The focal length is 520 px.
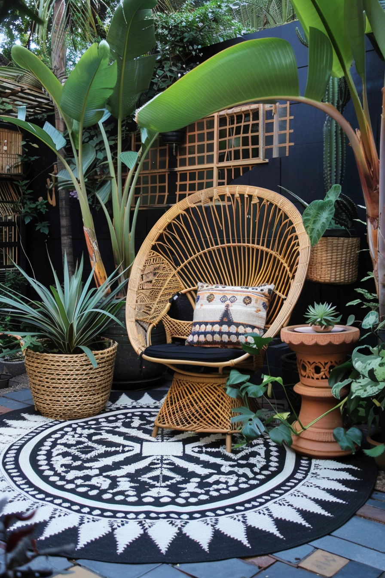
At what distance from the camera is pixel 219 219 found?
3.76 m

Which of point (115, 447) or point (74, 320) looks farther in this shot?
point (74, 320)

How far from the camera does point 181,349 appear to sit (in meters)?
2.58

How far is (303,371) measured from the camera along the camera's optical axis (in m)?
2.46

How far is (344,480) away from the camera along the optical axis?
2.15 metres

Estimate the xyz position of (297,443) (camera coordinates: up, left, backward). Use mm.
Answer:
(-712, -487, -2424)

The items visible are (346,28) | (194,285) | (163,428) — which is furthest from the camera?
(194,285)

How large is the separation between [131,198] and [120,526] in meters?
2.43

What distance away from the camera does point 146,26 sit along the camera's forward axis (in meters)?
3.40

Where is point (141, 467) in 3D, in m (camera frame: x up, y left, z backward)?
(-0.77, 0.22, -2.28)

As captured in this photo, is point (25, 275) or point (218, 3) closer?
point (25, 275)

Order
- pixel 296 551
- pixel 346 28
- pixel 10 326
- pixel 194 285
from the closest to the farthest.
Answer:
pixel 296 551
pixel 346 28
pixel 194 285
pixel 10 326

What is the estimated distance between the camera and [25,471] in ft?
7.33

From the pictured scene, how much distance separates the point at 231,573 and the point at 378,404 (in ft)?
3.10

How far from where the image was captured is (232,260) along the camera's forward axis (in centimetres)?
366

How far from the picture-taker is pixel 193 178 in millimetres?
3939

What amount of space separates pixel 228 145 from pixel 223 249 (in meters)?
0.73

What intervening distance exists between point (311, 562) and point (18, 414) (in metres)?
1.97

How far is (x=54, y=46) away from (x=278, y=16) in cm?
427

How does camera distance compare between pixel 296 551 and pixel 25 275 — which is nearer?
pixel 296 551

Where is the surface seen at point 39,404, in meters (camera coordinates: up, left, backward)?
(-0.65, 0.86, -2.96)

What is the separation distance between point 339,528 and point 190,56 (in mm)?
3333

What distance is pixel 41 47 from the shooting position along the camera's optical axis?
3.80m
